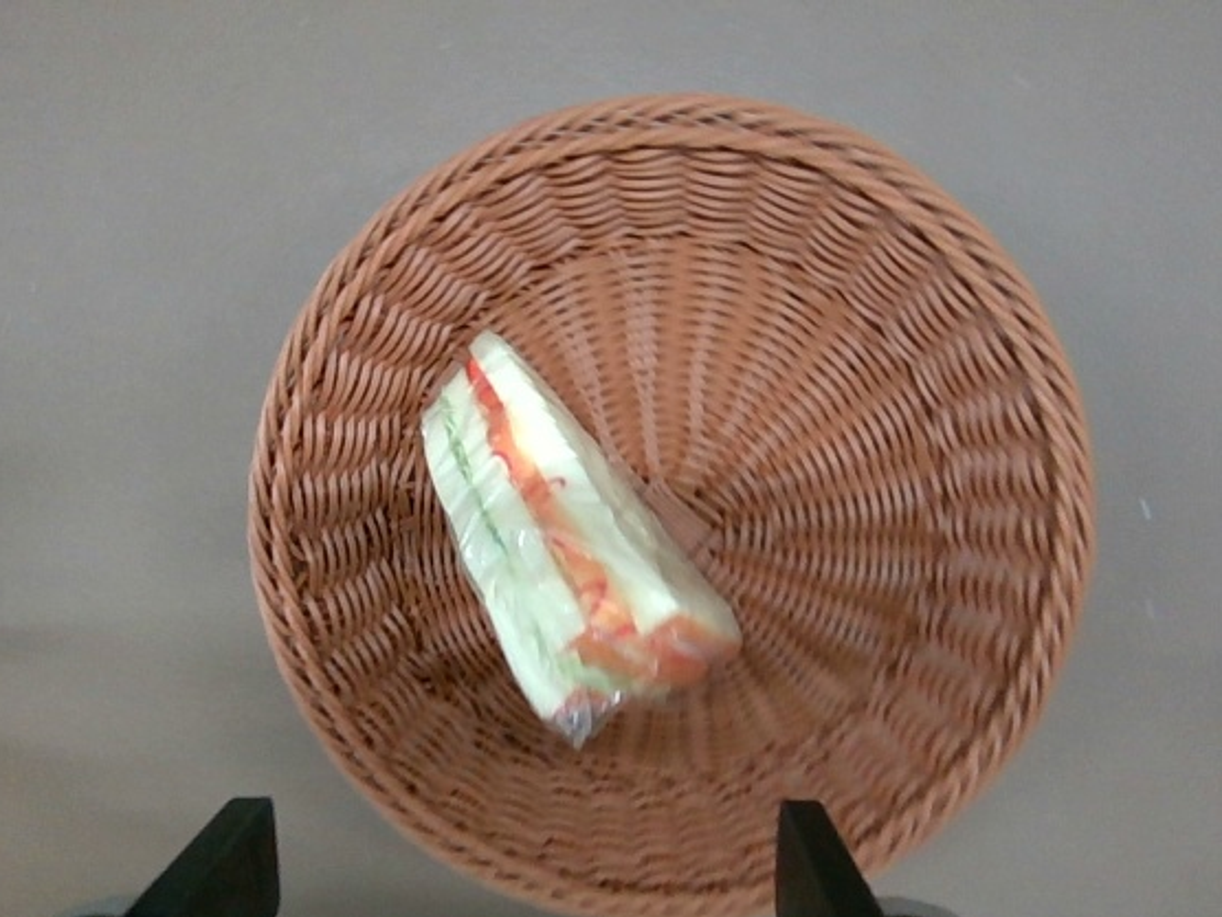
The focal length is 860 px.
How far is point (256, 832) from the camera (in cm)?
14.0
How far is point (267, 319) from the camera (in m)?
0.340
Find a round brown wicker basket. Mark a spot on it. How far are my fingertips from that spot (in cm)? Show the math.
Where the fingertips would meet: at (534, 812), depth ≈ 16.3 cm
Round brown wicker basket: at (823, 372), depth ≈ 32.4 cm
Forward = object depth - fingertip depth = 32.4 - 16.3 = 16.1 cm
Right of the fingertips ≈ 9.8 cm
Down from the fingertips ≈ -11.6 cm
Total distance = sqrt(forward^2 + right^2 + down^2) = sqrt(16.1^2 + 9.8^2 + (-11.6)^2) = 22.1 cm
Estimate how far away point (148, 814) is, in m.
0.387
